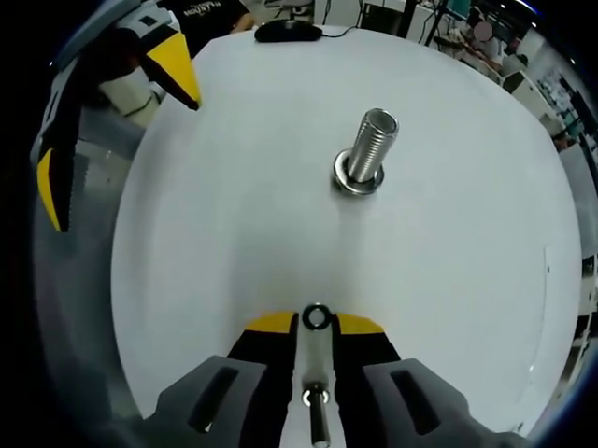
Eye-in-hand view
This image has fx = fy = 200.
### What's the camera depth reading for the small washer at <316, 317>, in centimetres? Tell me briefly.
About 12.1 centimetres.

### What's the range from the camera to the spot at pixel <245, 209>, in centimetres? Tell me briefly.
Somewhere near 13.9 centimetres.

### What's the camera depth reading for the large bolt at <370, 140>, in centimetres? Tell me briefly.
I'd say 8.8 centimetres.

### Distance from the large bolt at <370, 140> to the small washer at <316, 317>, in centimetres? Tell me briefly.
It comes to 11.0 centimetres.

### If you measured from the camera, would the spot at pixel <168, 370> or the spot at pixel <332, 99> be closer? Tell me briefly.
The spot at pixel <168, 370>, by the look of it.

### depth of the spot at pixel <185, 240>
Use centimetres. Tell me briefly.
About 13.5 centimetres from the camera.

